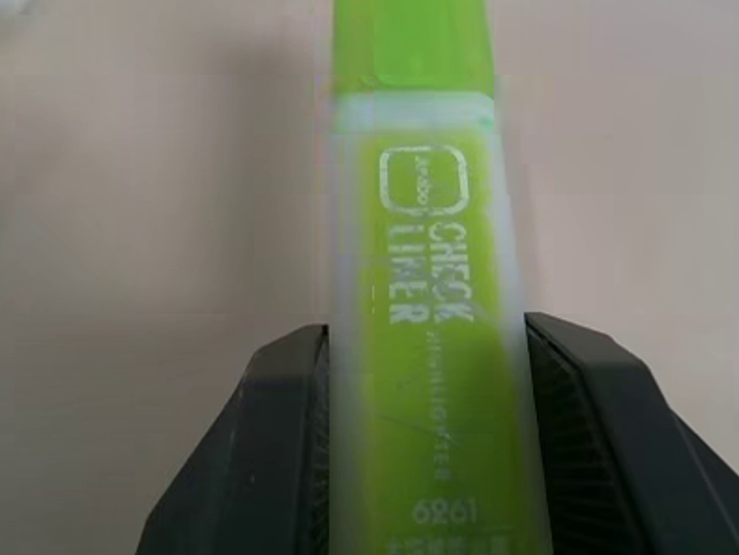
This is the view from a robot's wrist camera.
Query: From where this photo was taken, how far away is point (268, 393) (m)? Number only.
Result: 0.071
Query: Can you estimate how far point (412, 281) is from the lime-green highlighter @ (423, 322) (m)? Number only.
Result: 0.005
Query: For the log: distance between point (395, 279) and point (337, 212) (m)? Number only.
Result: 0.013
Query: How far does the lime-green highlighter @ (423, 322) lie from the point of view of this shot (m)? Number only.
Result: 0.084
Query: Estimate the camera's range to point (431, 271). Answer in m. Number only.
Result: 0.087
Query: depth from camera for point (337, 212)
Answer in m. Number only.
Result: 0.094
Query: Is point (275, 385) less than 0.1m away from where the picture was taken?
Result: yes
